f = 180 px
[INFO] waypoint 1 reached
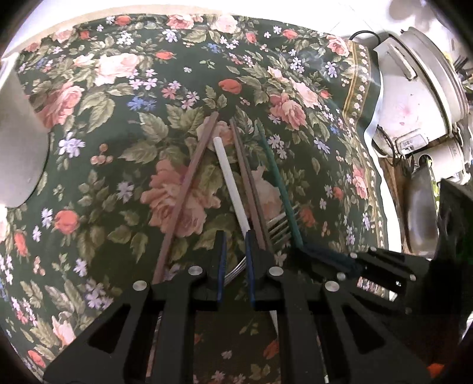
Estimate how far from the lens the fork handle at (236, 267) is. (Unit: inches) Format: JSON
{"answer_in": 5.2}
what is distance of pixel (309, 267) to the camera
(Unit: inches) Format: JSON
{"answer_in": 4.8}
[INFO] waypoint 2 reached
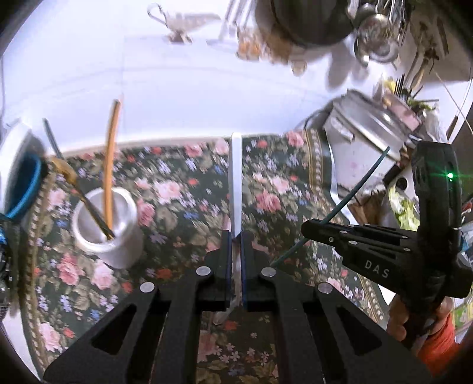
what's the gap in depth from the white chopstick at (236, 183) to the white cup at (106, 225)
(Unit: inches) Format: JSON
{"answer_in": 3.3}
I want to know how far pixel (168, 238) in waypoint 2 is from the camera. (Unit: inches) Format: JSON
{"answer_in": 10.8}
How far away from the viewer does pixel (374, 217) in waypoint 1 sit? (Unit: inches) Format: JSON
{"answer_in": 9.3}
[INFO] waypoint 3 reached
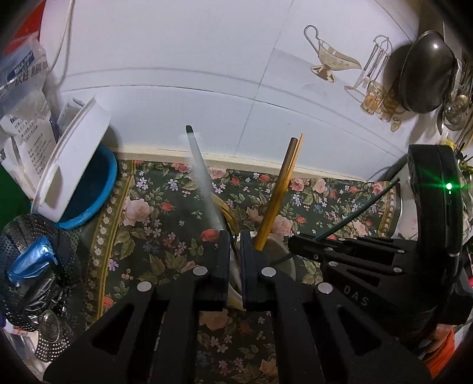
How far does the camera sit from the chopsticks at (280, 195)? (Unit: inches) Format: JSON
{"answer_in": 7.4}
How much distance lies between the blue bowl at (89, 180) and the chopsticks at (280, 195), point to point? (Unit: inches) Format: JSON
{"answer_in": 11.8}
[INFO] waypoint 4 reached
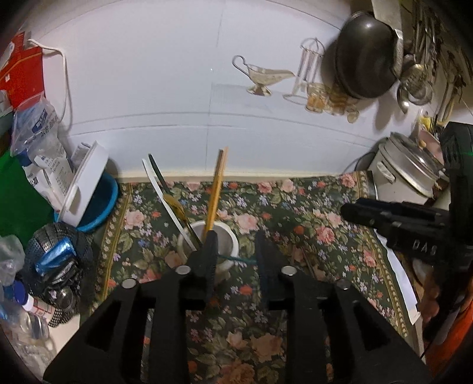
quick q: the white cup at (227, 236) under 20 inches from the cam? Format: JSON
{"answer": true}
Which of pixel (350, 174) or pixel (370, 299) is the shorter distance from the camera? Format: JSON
{"answer": "pixel (370, 299)"}
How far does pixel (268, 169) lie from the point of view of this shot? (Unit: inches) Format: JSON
{"answer_in": 19.2}
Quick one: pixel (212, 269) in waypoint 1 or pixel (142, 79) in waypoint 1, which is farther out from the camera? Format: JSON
{"answer": "pixel (142, 79) in waypoint 1"}
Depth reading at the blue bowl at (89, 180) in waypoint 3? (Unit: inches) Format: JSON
{"answer_in": 9.1}
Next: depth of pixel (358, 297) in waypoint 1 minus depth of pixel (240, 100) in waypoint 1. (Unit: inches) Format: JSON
{"answer_in": -4.6}
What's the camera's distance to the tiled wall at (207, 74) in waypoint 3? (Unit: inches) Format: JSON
{"answer_in": 8.9}
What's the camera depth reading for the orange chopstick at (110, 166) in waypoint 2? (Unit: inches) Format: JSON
{"answer_in": 7.3}
